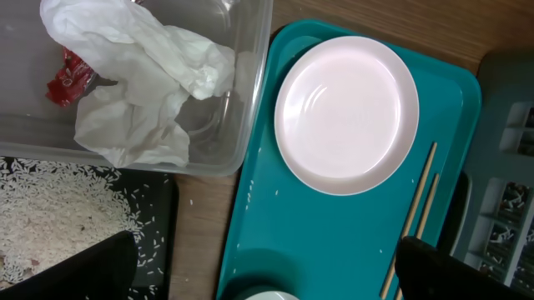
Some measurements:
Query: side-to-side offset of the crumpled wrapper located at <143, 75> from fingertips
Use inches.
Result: 4.2 inches to the left
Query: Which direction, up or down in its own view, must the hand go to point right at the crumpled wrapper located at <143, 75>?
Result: up
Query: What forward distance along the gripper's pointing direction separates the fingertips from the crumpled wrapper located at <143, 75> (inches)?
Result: 6.6 inches
